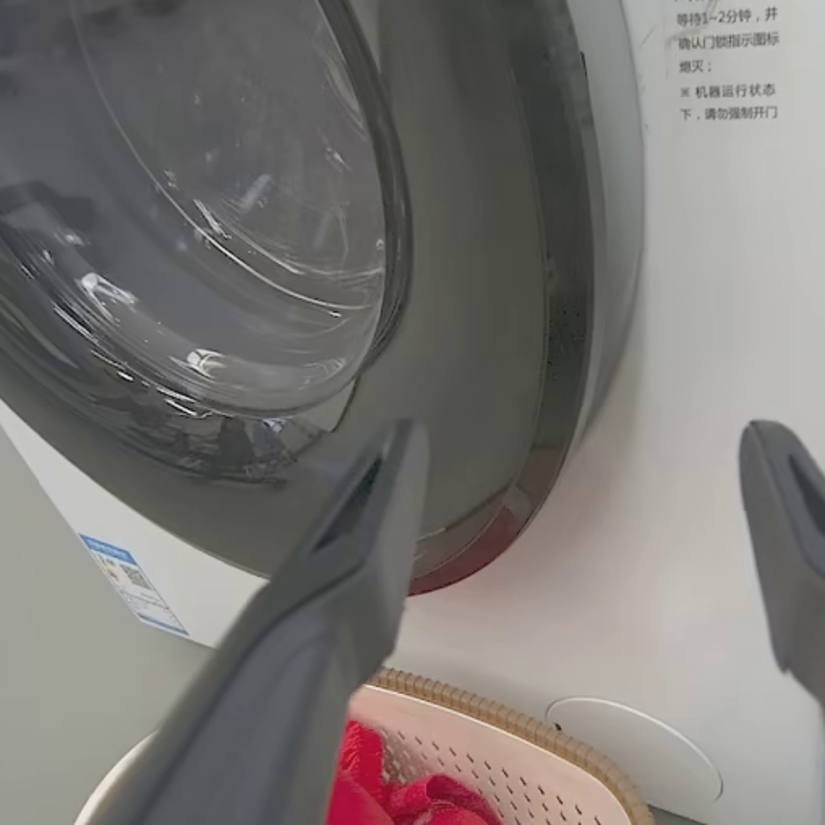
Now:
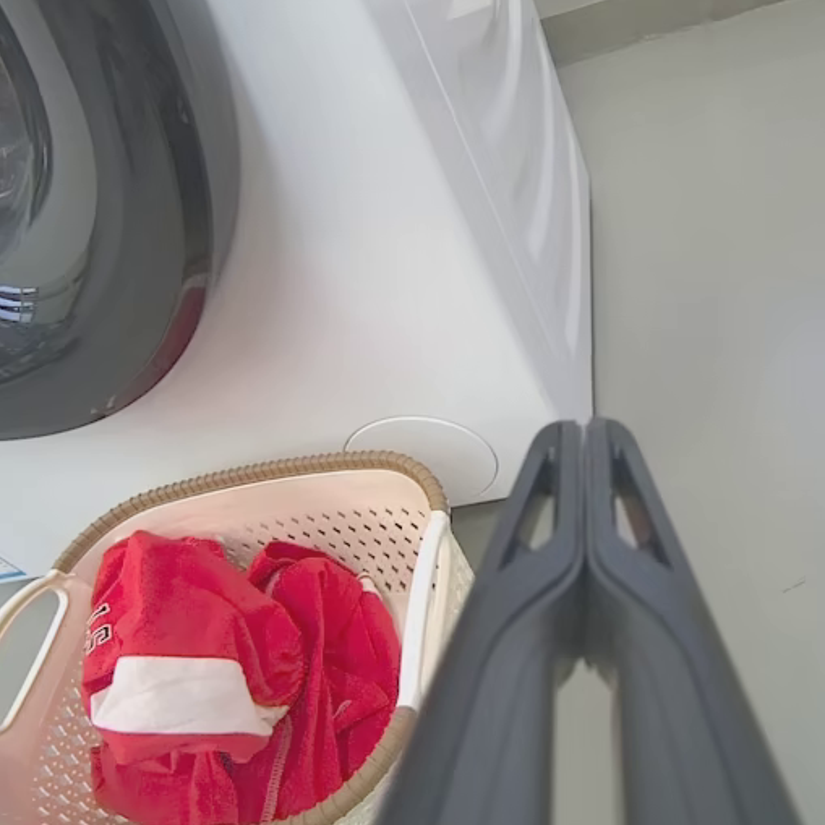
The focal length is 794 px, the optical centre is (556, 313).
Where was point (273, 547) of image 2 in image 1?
[439, 780]
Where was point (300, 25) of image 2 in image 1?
[745, 321]
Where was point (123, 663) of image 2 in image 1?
out of view
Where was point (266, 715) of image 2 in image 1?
out of view
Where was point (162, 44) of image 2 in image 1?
[591, 321]
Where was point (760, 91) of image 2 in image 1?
out of view
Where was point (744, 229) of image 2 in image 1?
out of view
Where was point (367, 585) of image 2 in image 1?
out of view
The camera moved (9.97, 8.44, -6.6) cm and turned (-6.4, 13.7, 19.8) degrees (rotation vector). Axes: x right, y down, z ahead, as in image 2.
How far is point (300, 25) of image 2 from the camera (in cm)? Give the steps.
Match in image 1: (745, 321)
Lens distortion: small
Without the rotation = (745, 321) rotated by (6.4, -13.7, -19.8) degrees = (533, 203)
Disparity in x = 533 − 300 = 233 px
Pixels from centre = 533 − 556 = -23 px
Depth = (focal length × move right − pixels from centre × move ahead) ÷ disparity = (794 × 9.97 − (-23) × (-6.6)) ÷ 233 = (7916.18 − 151.8) ÷ 233 = 7764.38 ÷ 233 = 33.3 cm
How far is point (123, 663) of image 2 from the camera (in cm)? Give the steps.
Match in image 1: out of view, so can't triangulate
Estimated depth ≈ 37.6 cm
